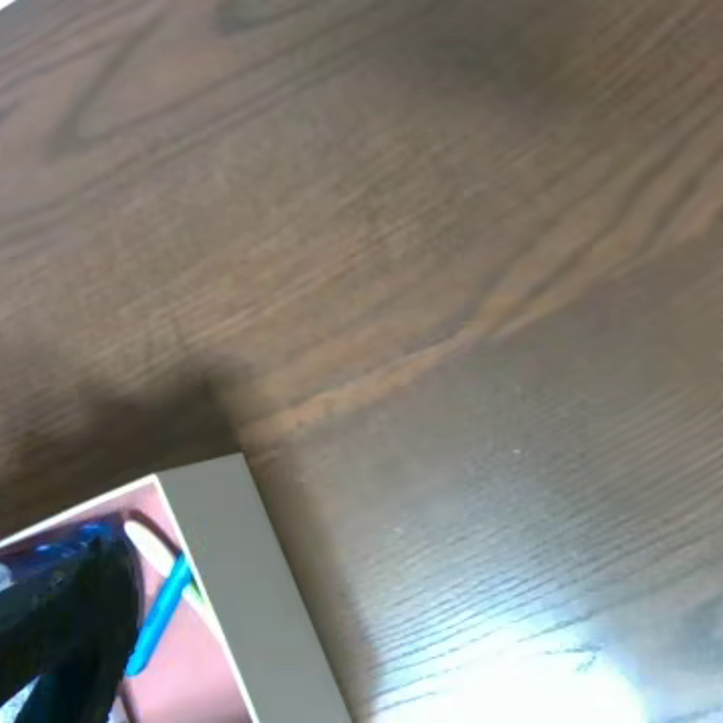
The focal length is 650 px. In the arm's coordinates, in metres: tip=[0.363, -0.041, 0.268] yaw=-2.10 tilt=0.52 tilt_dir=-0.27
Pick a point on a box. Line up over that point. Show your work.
Box: pixel (237, 669)
Spot straight below the gripper: (529, 455)
Offset right in the picture ~ -0.133 m
Offset up in the picture ~ -0.097 m
Picture right, in the arm's axes = (cos(yaw), sin(yaw)) = (cos(-2.10), sin(-2.10)) = (-0.505, -0.863)
Picture up, in the arm's axes = (-sin(yaw), cos(yaw)) = (0.863, -0.505)
Move = offset right * picture right + offset up * picture up = -0.133 * (-0.505, -0.863) + (-0.097) * (0.863, -0.505) = (-0.017, 0.164) m
New position = tip + move = (0.363, -0.041) + (-0.017, 0.164) = (0.346, 0.123) m
Length of the move = sqrt((-0.017)**2 + 0.164**2) = 0.165 m
Lined up before moving (within 0.02 m)? 0.165 >= 0.02, so no
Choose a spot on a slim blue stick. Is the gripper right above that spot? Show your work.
Slim blue stick: pixel (163, 595)
Spot straight below the gripper: (529, 455)
Offset right in the picture ~ -0.215 m
Offset up in the picture ~ -0.086 m
Picture right, in the arm's axes = (cos(yaw), sin(yaw)) = (cos(-2.10), sin(-2.10)) = (-0.505, -0.863)
Picture up, in the arm's axes = (-sin(yaw), cos(yaw)) = (0.863, -0.505)
Move = offset right * picture right + offset up * picture up = -0.215 * (-0.505, -0.863) + (-0.086) * (0.863, -0.505) = (0.034, 0.229) m
New position = tip + move = (0.363, -0.041) + (0.034, 0.229) = (0.397, 0.188) m
Length of the move = sqrt(0.034**2 + 0.229**2) = 0.232 m
Lined up (within 0.02 m)? 0.232 >= 0.02, so no
